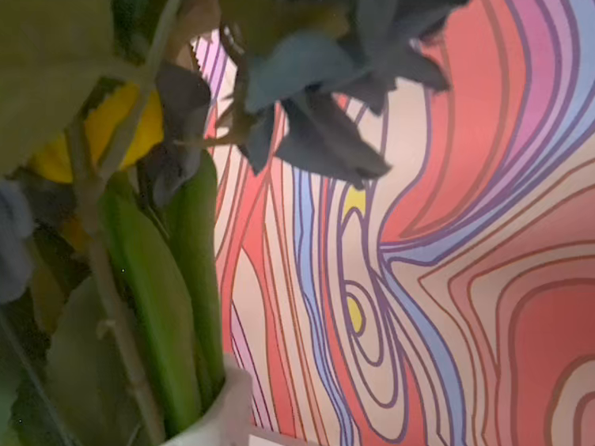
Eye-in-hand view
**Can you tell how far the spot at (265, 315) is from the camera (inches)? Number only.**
24.3

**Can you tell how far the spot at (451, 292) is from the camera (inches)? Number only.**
18.1

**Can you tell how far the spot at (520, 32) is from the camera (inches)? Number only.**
14.9

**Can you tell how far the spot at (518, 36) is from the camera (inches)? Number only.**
14.9

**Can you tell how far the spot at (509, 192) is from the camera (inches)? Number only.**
16.1

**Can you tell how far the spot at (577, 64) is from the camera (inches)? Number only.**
14.3

